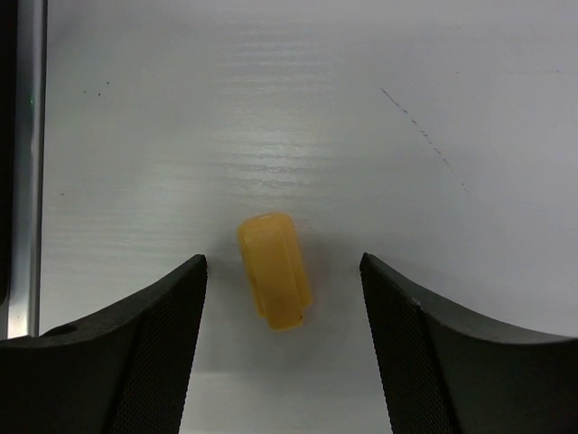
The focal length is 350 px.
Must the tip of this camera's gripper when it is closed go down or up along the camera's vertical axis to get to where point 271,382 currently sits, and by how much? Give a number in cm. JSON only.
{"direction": "down", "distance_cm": 5.1}

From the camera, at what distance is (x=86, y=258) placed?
155 millimetres

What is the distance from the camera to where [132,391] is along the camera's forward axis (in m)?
0.08

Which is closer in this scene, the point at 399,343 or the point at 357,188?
the point at 399,343

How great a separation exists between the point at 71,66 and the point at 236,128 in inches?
3.12

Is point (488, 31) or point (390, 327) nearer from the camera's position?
point (390, 327)

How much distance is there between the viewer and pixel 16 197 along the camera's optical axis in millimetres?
153

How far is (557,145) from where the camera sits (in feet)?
0.51

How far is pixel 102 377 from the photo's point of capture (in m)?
0.07

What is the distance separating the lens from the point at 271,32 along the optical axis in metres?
0.16

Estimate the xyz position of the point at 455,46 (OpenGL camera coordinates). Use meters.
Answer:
(0.075, 0.076, -0.156)

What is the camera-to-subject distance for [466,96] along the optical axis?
0.508ft

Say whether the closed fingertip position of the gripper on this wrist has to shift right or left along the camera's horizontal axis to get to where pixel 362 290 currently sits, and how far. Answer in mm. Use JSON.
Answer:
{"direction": "right", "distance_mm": 34}

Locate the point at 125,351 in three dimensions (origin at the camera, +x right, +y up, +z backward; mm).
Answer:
(-36, -30, -78)

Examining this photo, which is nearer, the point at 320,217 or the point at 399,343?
the point at 399,343

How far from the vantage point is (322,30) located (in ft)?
0.51

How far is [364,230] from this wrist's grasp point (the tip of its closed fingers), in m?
0.04

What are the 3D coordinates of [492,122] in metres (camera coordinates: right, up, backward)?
(0.091, 0.042, -0.155)

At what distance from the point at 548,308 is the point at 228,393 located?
144 millimetres

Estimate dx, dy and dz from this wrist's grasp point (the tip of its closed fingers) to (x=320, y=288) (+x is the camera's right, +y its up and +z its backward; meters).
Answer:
(0.016, -0.010, -0.004)

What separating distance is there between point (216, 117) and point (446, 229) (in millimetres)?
112

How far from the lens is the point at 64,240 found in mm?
155

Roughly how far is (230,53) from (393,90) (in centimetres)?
7.4

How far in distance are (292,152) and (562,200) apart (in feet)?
0.40

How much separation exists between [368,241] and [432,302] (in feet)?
0.20
